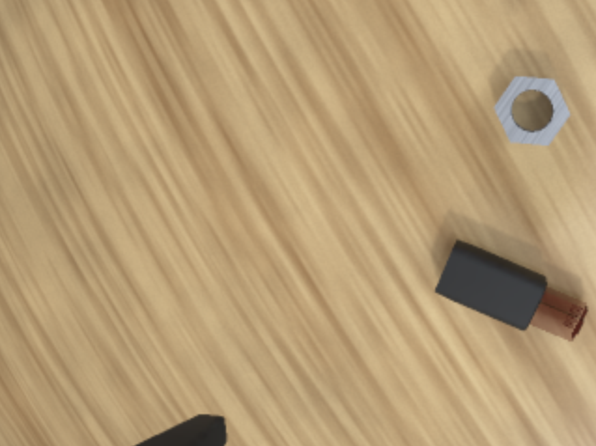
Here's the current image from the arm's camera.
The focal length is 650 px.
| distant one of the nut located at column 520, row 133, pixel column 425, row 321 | Pixel column 425, row 321 |
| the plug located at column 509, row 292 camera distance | 7.3 inches |
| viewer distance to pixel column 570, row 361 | 7.6 inches |
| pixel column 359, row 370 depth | 8.6 inches |
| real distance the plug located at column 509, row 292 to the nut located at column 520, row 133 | 1.9 inches |
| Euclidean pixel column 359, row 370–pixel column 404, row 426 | 1.0 inches |
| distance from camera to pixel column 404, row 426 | 8.6 inches |
